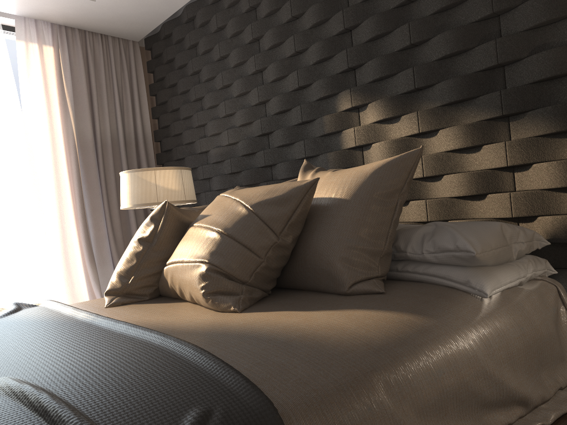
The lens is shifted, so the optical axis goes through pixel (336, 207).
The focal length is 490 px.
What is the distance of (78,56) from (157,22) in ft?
2.20

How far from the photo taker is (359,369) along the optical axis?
3.42 feet

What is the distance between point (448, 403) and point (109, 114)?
3852 millimetres

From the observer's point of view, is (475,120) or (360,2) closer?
(475,120)

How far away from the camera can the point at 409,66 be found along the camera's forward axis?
2.23 metres

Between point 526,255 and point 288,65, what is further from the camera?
point 288,65

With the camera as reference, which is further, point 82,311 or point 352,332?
point 82,311

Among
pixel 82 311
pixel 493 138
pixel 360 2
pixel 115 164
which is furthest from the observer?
pixel 115 164

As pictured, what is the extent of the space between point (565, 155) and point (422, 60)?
772mm

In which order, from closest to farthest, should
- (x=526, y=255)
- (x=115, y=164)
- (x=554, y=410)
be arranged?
(x=554, y=410)
(x=526, y=255)
(x=115, y=164)

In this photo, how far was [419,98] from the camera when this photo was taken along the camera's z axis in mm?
2217

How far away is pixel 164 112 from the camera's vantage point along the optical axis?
411cm

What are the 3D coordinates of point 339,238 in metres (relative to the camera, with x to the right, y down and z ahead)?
(0.01, 0.10, 1.61)

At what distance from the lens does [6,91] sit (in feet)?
11.5

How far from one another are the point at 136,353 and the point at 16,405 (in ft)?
0.82

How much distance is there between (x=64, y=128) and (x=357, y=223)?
3.09 metres

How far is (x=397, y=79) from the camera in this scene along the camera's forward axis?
2270 mm

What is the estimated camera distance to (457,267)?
159cm

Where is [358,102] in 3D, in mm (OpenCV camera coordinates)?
(108, -526, 2440)

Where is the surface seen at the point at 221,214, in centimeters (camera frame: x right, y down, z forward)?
(-39, 2, 166)

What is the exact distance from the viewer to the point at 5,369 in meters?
1.05

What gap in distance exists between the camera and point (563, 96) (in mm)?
1753

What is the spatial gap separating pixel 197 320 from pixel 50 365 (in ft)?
1.42
